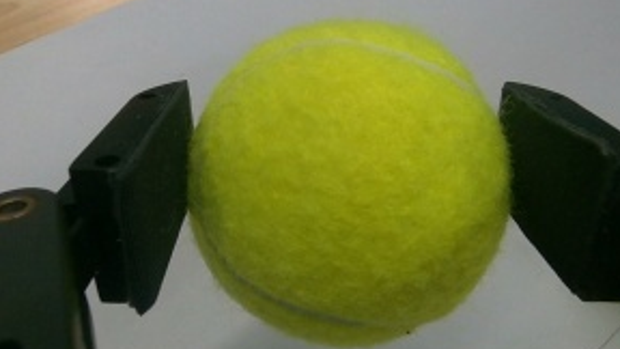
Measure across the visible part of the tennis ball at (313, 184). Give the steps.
Real size ≈ 6.7 cm
Edge pixels: (190, 184), (509, 184)
Size in the image = 509 - 190 = 319 px
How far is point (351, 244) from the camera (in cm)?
8.6
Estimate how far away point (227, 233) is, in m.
0.093
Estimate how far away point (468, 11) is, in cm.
29.9
